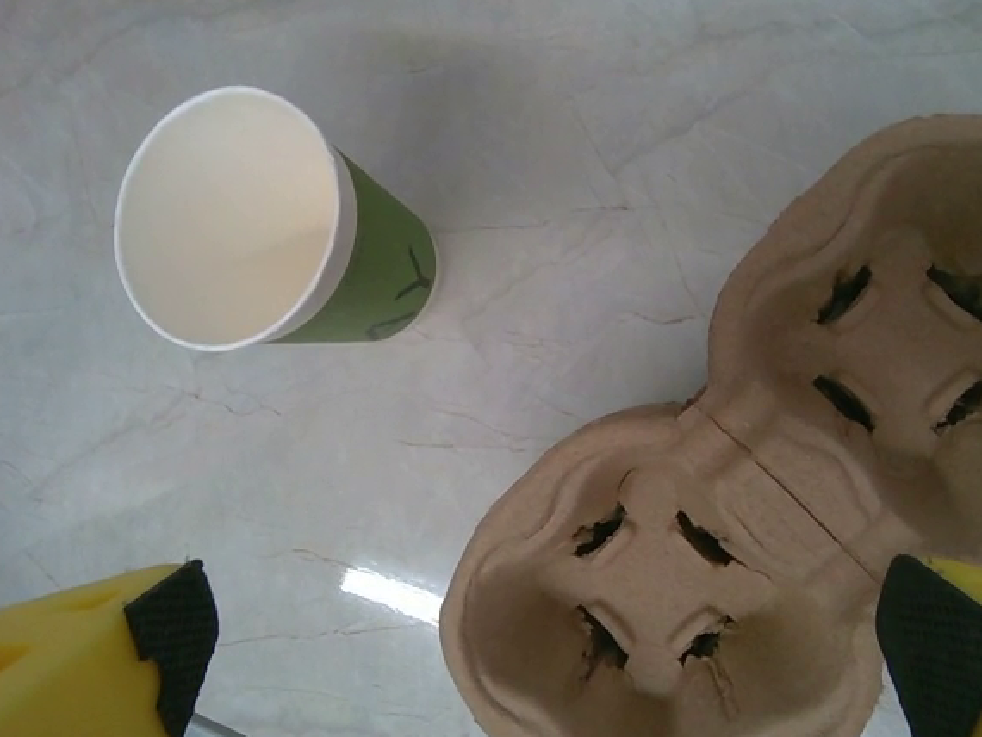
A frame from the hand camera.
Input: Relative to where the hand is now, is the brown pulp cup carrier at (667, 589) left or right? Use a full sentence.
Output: The brown pulp cup carrier at (667, 589) lies to the gripper's right.
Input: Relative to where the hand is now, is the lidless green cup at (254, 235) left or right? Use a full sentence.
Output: The lidless green cup at (254, 235) lies to the gripper's left.
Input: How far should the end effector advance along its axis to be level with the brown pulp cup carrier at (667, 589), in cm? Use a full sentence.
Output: The approach-axis offset between the TCP and the brown pulp cup carrier at (667, 589) is 9.2 cm.
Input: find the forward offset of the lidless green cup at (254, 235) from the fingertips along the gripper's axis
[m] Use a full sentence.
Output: The forward distance from the fingertips along the approach axis to the lidless green cup at (254, 235) is 0.189 m.
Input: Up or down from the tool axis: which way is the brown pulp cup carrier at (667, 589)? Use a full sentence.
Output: In the gripper frame, pointing straight at the brown pulp cup carrier at (667, 589) requires the gripper to move down.
